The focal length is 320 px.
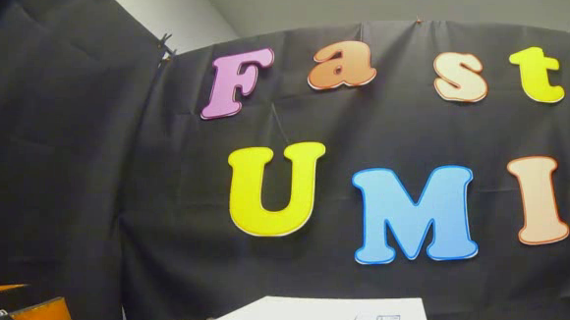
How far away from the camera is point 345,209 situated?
2.834ft

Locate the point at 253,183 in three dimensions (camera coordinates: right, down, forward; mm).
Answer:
(-101, 78, 987)

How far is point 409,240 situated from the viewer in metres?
0.77

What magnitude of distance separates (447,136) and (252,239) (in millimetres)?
685

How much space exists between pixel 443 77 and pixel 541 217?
61.3 cm

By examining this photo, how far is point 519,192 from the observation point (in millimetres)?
711

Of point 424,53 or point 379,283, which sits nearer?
point 379,283

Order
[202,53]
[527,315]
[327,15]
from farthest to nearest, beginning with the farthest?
[327,15]
[202,53]
[527,315]

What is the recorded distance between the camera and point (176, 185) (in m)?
1.09

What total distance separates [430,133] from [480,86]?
27.6cm

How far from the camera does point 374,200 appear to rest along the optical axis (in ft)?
2.77

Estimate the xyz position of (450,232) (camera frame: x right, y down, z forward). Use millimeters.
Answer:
(442, 220, 742)

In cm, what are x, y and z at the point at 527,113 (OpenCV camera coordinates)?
(75.2, -20.9, 79.0)

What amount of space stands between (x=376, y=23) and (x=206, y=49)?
743 mm

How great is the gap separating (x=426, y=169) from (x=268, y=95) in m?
0.61

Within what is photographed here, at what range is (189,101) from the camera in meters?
1.23

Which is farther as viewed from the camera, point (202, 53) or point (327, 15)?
point (327, 15)

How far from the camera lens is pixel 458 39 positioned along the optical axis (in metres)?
0.98

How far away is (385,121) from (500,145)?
1.209ft

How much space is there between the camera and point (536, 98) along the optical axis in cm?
79.7

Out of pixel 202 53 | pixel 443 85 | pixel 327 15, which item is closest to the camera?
pixel 443 85

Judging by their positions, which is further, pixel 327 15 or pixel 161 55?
pixel 327 15

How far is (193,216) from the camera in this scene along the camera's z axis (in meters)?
1.02
